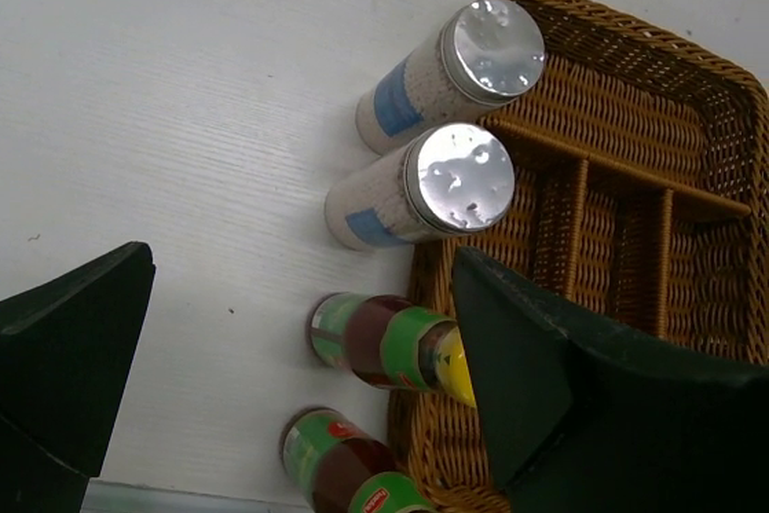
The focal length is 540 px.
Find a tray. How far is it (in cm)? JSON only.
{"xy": [638, 215], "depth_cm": 45.2}
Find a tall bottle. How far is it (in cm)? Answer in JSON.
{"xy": [394, 343], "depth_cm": 26.0}
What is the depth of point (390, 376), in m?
0.265
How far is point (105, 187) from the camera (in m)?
0.363
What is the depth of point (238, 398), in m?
0.367
